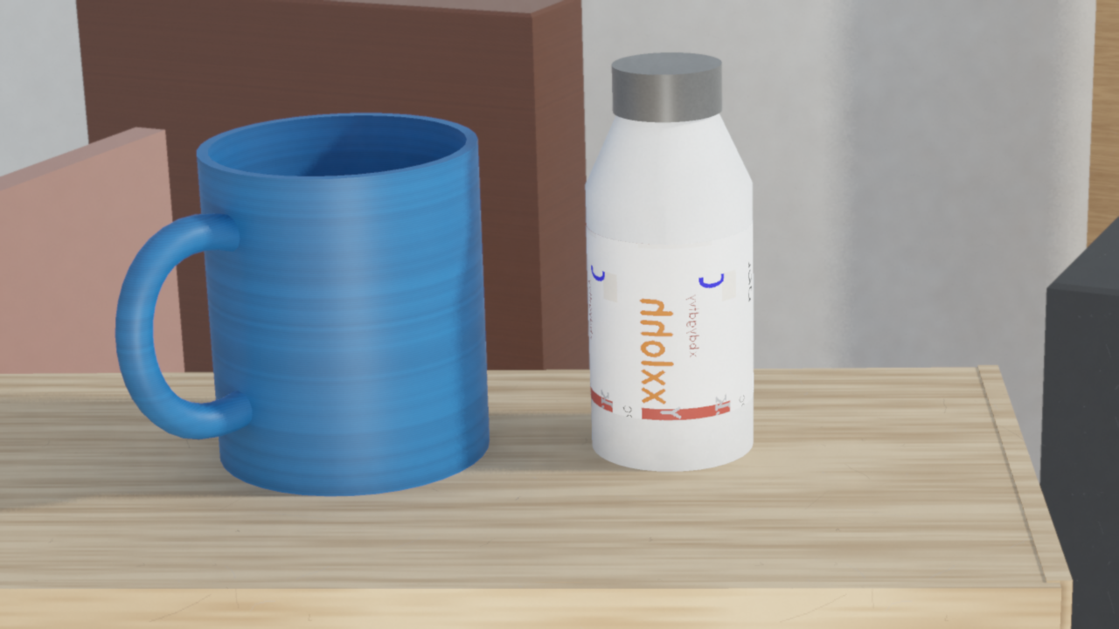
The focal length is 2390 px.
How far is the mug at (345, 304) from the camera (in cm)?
66.9
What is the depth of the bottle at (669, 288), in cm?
65.6
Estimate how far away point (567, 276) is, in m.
2.72
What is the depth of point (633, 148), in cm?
64.3
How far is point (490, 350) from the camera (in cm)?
271.4
